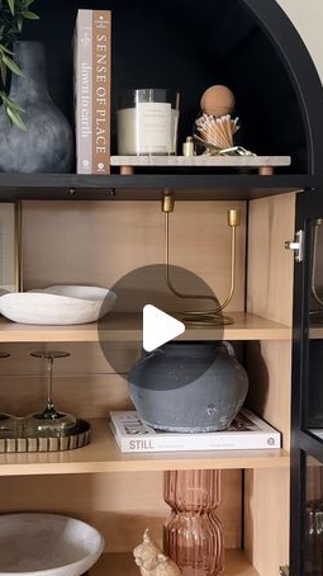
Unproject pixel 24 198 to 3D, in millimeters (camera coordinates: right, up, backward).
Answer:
(-248, 162, -1646)

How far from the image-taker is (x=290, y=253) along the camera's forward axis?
4.76 feet

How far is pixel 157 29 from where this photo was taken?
1.64 metres

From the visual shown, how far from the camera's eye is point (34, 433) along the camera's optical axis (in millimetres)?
1518

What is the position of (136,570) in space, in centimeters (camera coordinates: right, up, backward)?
(-5, -53, -167)

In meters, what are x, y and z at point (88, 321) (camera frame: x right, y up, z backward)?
(-0.12, -0.06, -1.50)

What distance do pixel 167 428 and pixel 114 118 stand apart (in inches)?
21.6

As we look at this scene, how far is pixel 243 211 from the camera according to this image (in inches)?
68.5

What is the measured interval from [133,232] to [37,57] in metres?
0.40

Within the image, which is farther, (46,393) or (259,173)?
(46,393)

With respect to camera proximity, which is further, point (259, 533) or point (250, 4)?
point (259, 533)

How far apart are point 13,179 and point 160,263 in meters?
0.46

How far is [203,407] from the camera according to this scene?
4.87ft

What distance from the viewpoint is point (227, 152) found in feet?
4.70

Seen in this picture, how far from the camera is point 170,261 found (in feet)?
5.63

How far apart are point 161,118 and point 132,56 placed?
0.94 ft

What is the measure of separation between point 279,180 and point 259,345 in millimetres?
402

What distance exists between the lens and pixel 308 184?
1349 millimetres

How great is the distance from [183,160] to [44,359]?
0.54 meters

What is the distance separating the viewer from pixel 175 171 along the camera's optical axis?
4.70 ft
